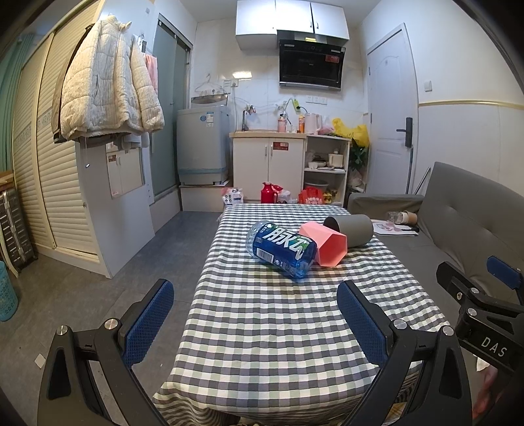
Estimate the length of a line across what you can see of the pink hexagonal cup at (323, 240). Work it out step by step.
True span ≈ 5.7 cm
Edge pixels: (315, 258), (329, 228)
Span in pixels = sqrt((329 - 315)^2 + (258 - 228)^2) = 33 px
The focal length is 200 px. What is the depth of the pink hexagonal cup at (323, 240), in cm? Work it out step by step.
Depth = focal length * true span / span in pixels = 200 * 5.7 / 33 = 34.5 cm
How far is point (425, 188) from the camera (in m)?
1.012
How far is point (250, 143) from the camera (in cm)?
186.2
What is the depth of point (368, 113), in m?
1.820
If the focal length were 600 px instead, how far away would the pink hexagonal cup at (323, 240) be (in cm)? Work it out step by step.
Depth = focal length * true span / span in pixels = 600 * 5.7 / 33 = 103.6 cm
